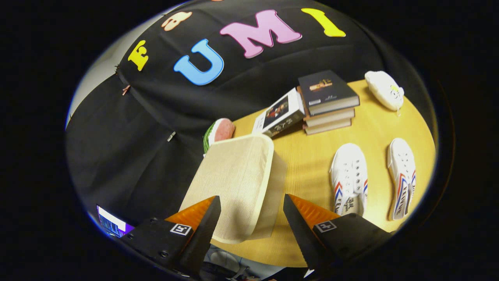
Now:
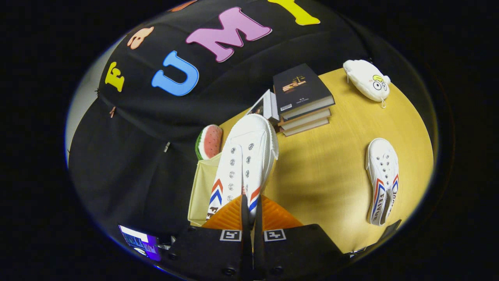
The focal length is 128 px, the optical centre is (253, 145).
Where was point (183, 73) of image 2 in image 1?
[208, 63]
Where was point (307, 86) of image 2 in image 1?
[334, 87]
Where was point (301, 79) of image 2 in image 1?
[327, 81]
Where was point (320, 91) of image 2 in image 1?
[347, 91]
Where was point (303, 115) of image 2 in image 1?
[329, 112]
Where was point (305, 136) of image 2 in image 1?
[327, 135]
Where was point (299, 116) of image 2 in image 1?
[325, 113]
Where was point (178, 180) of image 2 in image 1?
[175, 173]
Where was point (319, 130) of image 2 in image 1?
[341, 130]
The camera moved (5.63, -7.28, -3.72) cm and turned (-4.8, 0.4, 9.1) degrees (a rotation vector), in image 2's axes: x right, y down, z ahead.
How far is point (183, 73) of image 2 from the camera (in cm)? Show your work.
In image 1: (208, 63)
Lens distortion: too large to triangulate
Estimated depth ≈ 58.7 cm
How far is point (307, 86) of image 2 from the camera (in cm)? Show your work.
In image 1: (334, 87)
Lens distortion: too large to triangulate
Estimated depth ≈ 34.5 cm
